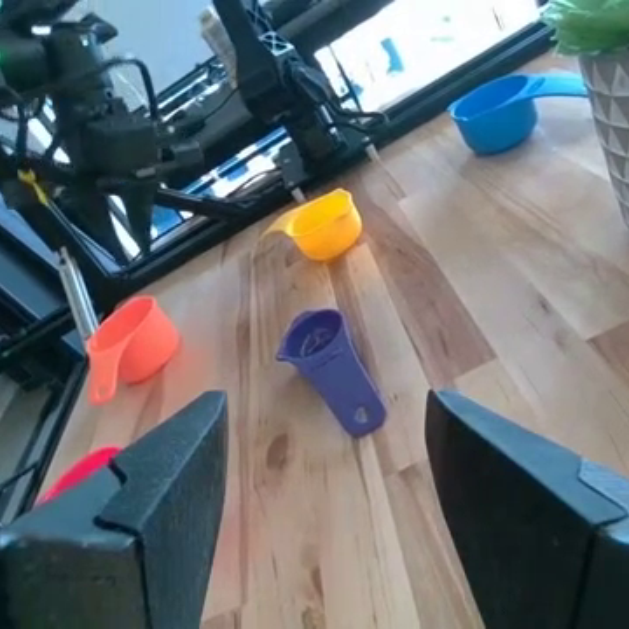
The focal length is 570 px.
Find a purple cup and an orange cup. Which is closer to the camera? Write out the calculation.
Purple cup: pixel (317, 348), depth ≈ 43.7 cm
Orange cup: pixel (135, 341), depth ≈ 56.0 cm
Depths: 43.7 < 56.0
Closer: purple cup
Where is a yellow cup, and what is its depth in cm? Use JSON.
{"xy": [322, 226], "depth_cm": 53.4}
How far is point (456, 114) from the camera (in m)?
0.563
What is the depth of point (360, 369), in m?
0.376
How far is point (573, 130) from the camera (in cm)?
49.7
